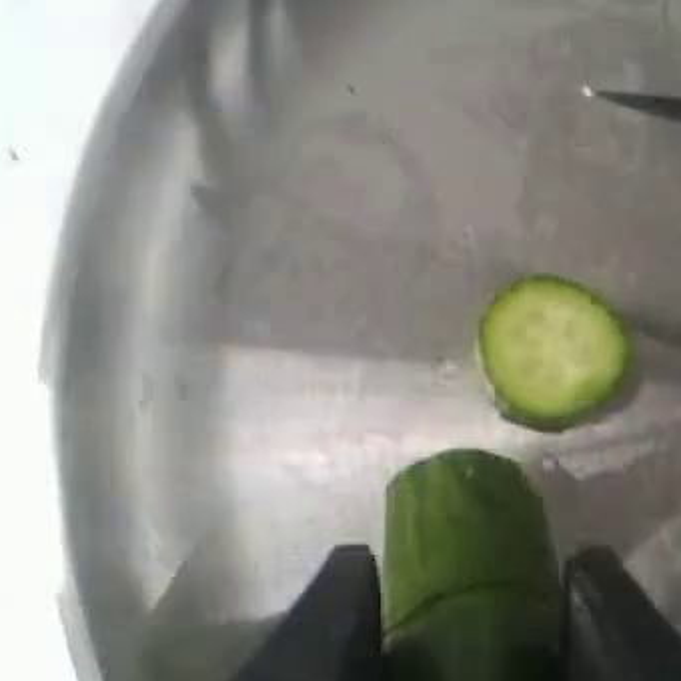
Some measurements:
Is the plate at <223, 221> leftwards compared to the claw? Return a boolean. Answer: true
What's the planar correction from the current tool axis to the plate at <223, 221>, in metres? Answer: 0.045 metres left; 0.032 metres up
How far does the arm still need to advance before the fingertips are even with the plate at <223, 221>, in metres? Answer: 0.077 metres
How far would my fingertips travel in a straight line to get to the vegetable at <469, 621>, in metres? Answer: 0.015 metres
